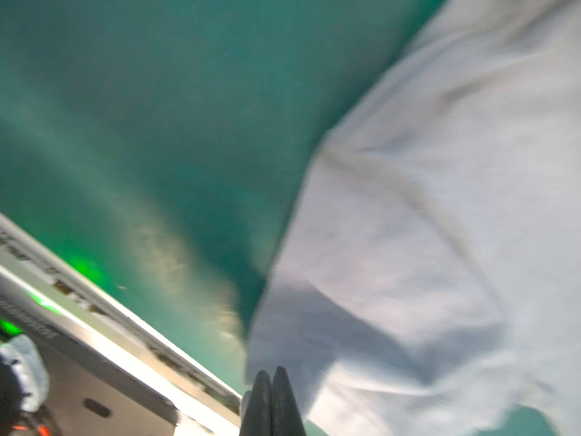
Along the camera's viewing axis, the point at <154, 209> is 112 mm out.
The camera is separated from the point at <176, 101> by 106 mm.
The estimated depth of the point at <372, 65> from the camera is 121 mm.
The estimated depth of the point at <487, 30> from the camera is 121 mm.
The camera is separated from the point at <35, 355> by 104 mm.
